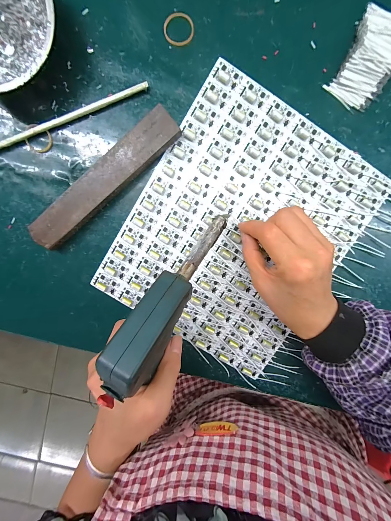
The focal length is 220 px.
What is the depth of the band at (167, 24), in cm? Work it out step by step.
Edge pixels: (178, 11), (178, 47)
Actual size ≈ 3.7 cm
Apparent size = 47 − 11 = 36 px
Distance from the camera = focal length × actual size / apparent size = 220 × 3.7 / 36 = 22.6 cm
